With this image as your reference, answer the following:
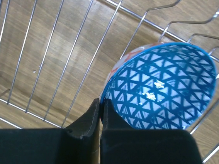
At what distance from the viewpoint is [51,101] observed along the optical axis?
0.822 feet

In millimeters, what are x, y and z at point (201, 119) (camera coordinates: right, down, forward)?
(144, 58, 235)

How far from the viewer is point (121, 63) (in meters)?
0.13

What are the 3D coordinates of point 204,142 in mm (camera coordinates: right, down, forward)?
(158, 100, 248)

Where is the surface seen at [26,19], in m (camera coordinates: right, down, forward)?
(-0.118, -0.089, 0.212)

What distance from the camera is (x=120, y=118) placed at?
95mm

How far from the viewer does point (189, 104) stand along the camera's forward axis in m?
0.17

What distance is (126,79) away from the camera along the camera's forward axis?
0.17m

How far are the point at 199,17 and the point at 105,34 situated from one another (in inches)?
4.81

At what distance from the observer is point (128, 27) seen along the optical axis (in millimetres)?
203

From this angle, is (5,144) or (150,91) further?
(150,91)

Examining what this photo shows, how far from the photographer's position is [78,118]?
0.10 metres

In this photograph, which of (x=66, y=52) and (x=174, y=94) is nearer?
(x=174, y=94)

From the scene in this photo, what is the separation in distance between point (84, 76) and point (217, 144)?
24.4 centimetres

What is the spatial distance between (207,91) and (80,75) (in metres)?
0.17

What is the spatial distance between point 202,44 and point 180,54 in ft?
0.24

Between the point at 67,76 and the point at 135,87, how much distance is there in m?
0.11

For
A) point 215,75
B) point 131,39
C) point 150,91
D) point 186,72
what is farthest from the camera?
point 131,39

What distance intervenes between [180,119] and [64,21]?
0.640 ft

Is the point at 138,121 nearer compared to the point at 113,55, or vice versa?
the point at 138,121

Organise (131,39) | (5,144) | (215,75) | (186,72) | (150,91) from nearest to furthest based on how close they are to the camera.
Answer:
1. (5,144)
2. (215,75)
3. (186,72)
4. (150,91)
5. (131,39)

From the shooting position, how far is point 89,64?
225 millimetres

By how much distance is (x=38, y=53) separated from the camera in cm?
22.6
